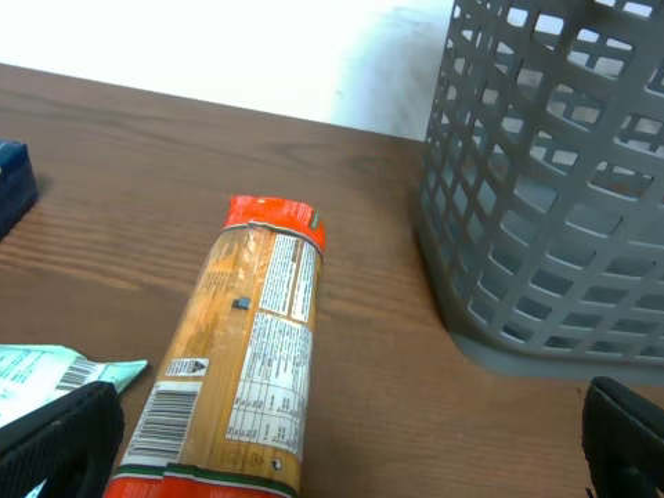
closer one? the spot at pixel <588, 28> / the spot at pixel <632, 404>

Looks like the spot at pixel <632, 404>.

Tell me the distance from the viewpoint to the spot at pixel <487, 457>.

I'd estimate 26.2 centimeters.

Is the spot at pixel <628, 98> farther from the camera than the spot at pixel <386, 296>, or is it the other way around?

I'd go with the spot at pixel <386, 296>.

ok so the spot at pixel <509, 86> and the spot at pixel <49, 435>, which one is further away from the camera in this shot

The spot at pixel <509, 86>, it's more distant.

